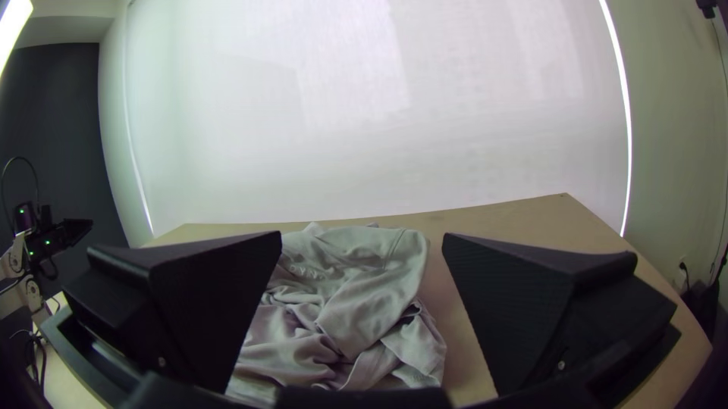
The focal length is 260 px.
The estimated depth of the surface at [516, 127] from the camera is 49.9 cm.
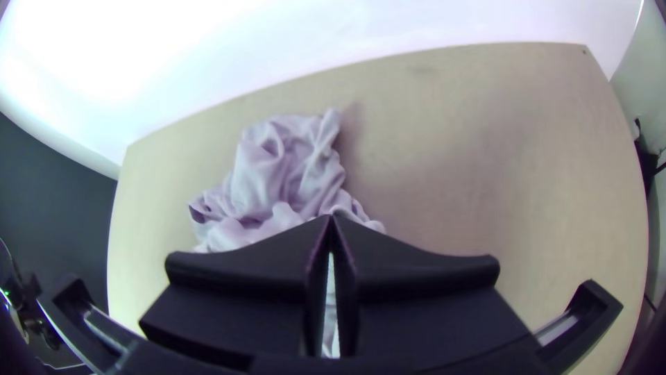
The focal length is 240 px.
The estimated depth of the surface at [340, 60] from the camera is 33.0 cm.
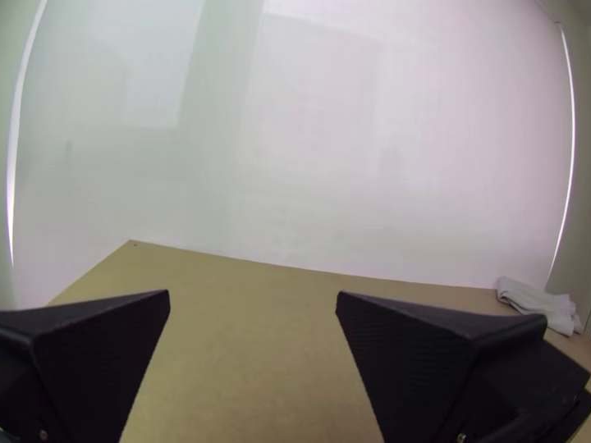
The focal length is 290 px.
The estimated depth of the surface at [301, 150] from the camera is 55.1 cm.
